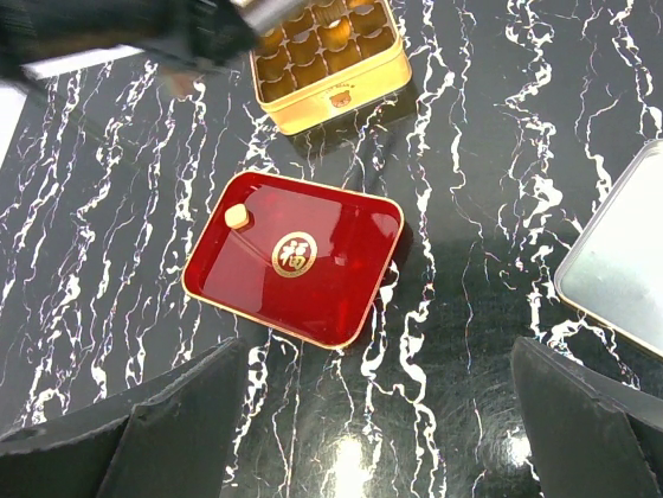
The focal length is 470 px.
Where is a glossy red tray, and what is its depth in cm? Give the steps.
Position in the image: (298, 269)
Endpoints: (264, 324), (318, 185)
Span in pixels = √((318 - 264)² + (324 - 185)²) = 149 px
Physical span ≈ 16.7 cm
Depth = focal length · physical span / span in pixels = 470 · 16.7 / 149 = 52.7 cm
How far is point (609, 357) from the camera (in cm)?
39.4
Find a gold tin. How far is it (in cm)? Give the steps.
Position in the image: (359, 64)
Endpoints: (255, 90), (398, 30)
Span in pixels = √((398 - 255)² + (90 - 30)²) = 155 px
Physical span ≈ 18.4 cm
Depth = focal length · physical span / span in pixels = 470 · 18.4 / 155 = 55.8 cm
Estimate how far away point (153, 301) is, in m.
0.566
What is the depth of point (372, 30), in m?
0.546
